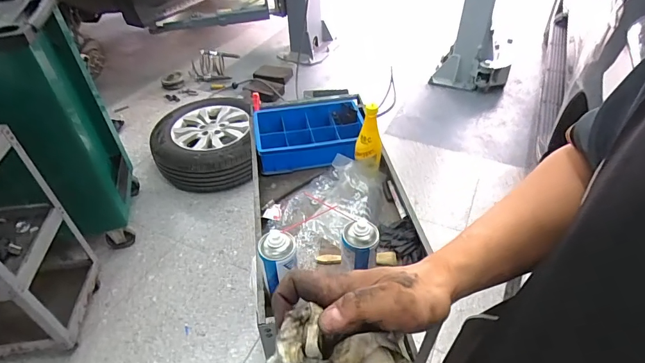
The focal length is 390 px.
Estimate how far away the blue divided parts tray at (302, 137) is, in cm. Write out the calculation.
Edge pixels: (255, 139), (362, 124)
Real span ≈ 29.6 cm
Apparent span = √((362 − 255)² + (139 − 124)²) = 108 px
Distance = focal length × real span ÷ apparent span = 390 × 29.6 ÷ 108 = 106.9 cm
